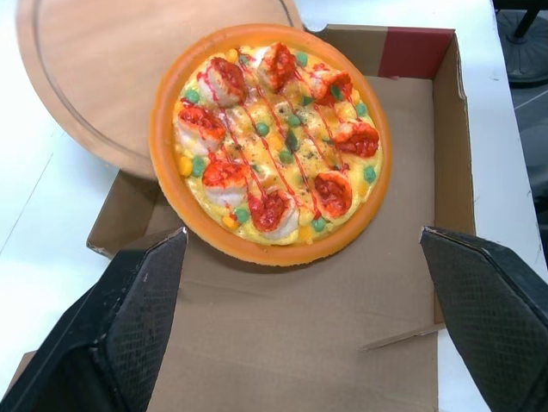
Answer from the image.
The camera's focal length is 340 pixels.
How far is the pizza seen at (269, 142) from me, looking through this camera?
a. 42.4cm b. 23.0cm
Answer: b
Which is farther out, pixel (482, 34) or pixel (142, 340)?
a. pixel (482, 34) b. pixel (142, 340)
Answer: a
What's the distance from my viewpoint to pixel (341, 57)?
a. 52.5cm b. 111.0cm c. 24.8cm
Answer: c
Depth estimate for pixel (148, 329), please.
a. 11.2cm b. 7.1cm
Answer: b
Looking at this photo, what's the depth of pixel (73, 111)?
a. 22.4cm b. 2.6cm c. 5.3cm d. 10.9cm
Answer: a
i need the depth for pixel (507, 204)
a. 24.2cm b. 11.3cm c. 109.8cm d. 51.5cm
Answer: a
